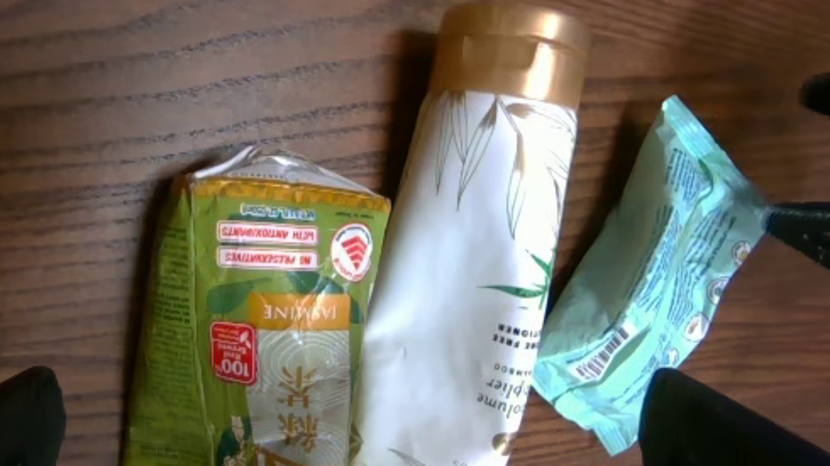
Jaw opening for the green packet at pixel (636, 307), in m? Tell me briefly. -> 0.057 meters
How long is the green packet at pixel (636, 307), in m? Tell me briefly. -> Looks like 0.125 meters.
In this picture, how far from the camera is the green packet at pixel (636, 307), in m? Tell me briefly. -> Around 0.209 meters.
